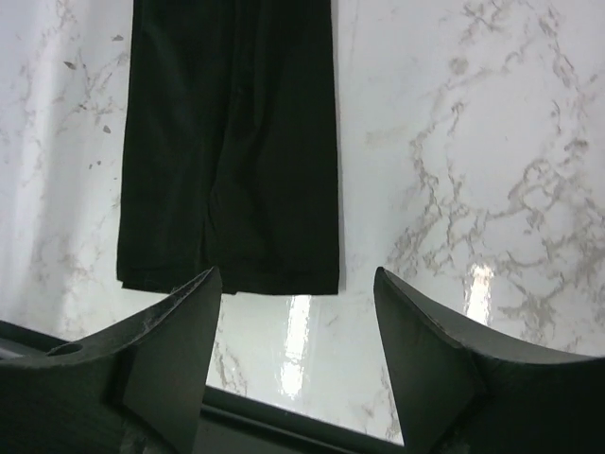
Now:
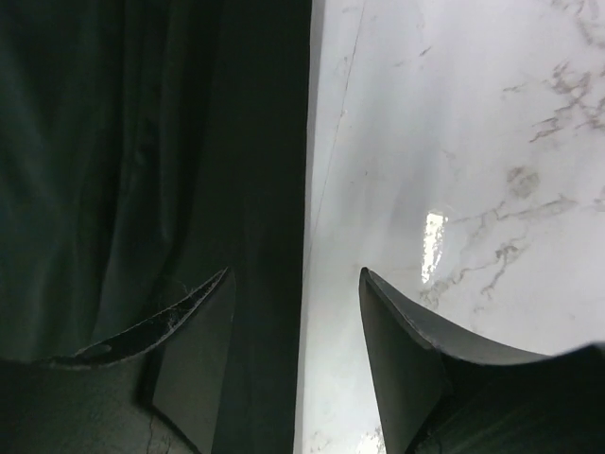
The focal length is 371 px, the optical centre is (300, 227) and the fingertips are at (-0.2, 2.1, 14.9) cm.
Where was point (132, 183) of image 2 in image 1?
[236, 106]
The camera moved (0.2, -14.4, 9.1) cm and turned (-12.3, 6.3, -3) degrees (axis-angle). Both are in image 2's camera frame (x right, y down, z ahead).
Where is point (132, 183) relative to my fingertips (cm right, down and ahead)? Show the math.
Same point in image 1: (236, 106)
Lens distortion: small
Without the rotation = (236, 106) rotated by (12.3, -6.3, 3) degrees = (193, 0)
Parallax in y = 0 - 183 = -183 px
Pixels from centre = 0 - 227 = -227 px
Depth = (focal length * move down - pixels from centre * move ahead) / parallax = (371 * (-14.4) - (-227) * 9.1) / (-183) = (-5342.4 - (-2065.7)) / (-183) = -3276.7 / (-183) = 17.9 cm
Right of the camera = (x - centre x) * depth / focal length = (132 - 300) * 17.9 / 371 = -8.1 cm
Down from the camera = (y - centre y) * depth / focal length = (183 - 227) * 17.9 / 371 = -2.1 cm
From the fingertips = (right, down, depth) - fingertips = (-8.1, -2.1, 17.9) - (-0.2, 2.1, 14.9) = (-7.9, -4.2, 3.0) cm
If I closed now, would that point be between the fingertips? no
